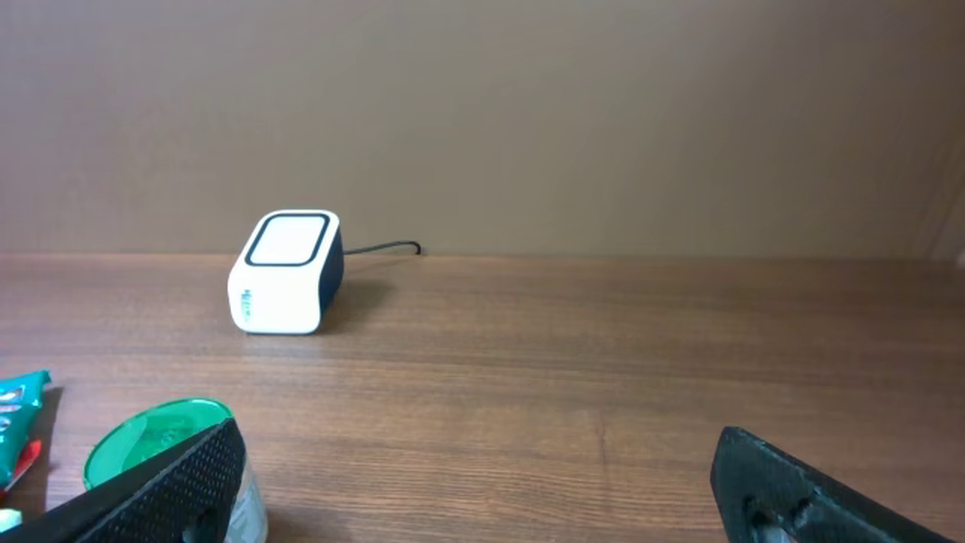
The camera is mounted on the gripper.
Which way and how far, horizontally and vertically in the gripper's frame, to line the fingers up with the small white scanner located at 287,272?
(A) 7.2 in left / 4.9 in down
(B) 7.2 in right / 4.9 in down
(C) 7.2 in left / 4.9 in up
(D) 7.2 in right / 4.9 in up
A
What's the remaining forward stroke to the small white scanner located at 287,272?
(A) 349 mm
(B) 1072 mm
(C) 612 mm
A
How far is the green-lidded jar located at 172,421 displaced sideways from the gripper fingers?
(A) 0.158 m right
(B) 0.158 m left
B
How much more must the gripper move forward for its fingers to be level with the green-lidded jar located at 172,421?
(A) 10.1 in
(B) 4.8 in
B
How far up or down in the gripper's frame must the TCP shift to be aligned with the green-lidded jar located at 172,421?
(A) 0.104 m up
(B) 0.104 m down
B
